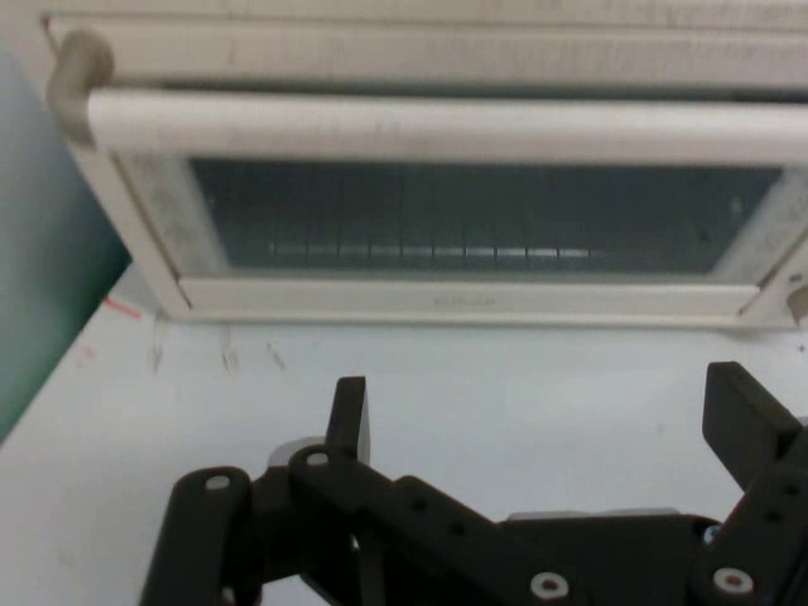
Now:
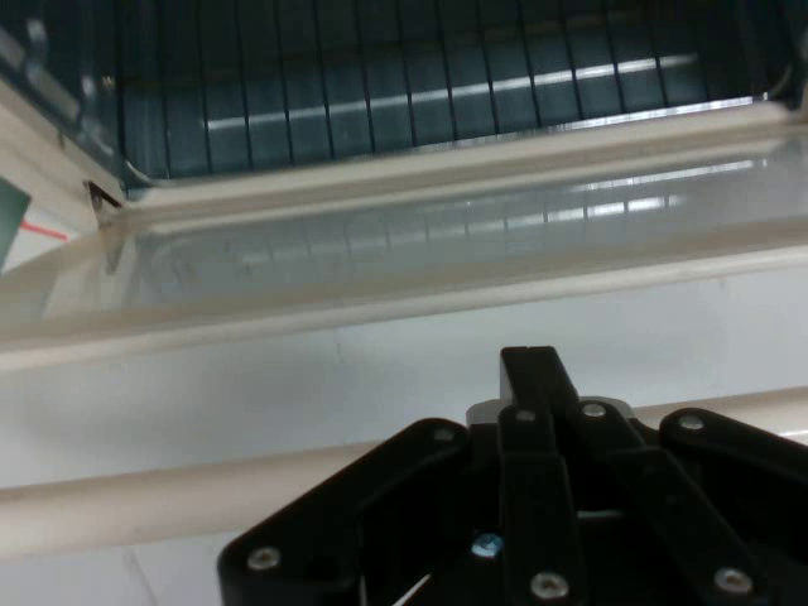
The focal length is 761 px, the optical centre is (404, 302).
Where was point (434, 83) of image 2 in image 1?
[457, 239]
